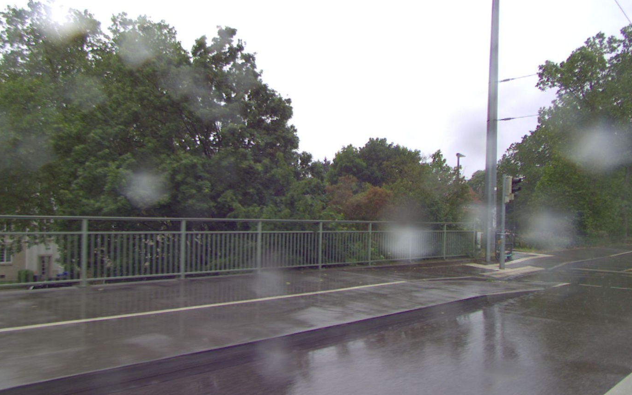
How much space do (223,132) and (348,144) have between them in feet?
130

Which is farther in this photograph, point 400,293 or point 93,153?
point 93,153

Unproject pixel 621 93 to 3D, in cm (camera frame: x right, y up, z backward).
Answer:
(1679, 548, -2792)

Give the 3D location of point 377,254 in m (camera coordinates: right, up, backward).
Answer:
(1.85, -1.69, -14.37)

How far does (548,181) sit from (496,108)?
14739 mm

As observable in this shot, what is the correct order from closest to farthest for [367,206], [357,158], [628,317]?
[628,317] < [367,206] < [357,158]

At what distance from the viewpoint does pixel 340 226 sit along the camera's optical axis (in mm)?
14833

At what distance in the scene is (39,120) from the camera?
22.0m

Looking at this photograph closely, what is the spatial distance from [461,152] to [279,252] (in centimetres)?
1428

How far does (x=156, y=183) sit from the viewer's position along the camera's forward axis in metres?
14.9

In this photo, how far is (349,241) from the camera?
14.1 metres

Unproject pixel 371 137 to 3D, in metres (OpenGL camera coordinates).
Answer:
(6.37, 6.76, -55.11)

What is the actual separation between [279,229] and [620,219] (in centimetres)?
3428

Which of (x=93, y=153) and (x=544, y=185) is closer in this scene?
(x=93, y=153)

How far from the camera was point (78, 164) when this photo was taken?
17592 millimetres

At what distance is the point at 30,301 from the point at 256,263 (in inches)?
265

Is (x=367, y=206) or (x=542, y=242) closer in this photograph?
(x=367, y=206)

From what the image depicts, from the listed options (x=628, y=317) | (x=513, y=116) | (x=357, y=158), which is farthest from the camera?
(x=357, y=158)

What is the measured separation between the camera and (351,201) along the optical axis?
15555mm

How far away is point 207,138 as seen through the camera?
23886 mm

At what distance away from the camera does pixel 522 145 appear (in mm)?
74079

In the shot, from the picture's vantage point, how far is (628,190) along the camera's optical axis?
38.7m

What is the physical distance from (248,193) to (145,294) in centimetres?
668
